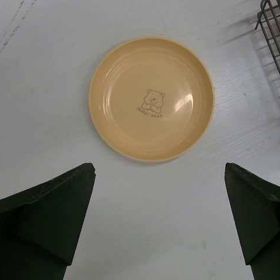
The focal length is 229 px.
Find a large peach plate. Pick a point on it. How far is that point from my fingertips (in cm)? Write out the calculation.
Where the fingertips would meet: pixel (157, 168), depth ~ 14.9 cm
Large peach plate: pixel (151, 99), depth ~ 38.2 cm
Ahead = object depth - fingertip depth = 38.2 - 14.9 = 23.3 cm
Right of the fingertips ~ -1.9 cm
Down from the fingertips ~ -8.9 cm
Distance = sqrt(ahead**2 + right**2 + down**2) = sqrt(23.3**2 + (-1.9)**2 + (-8.9)**2) = 25.0 cm
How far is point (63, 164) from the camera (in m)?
0.382
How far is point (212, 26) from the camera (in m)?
0.391
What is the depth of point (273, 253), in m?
0.081
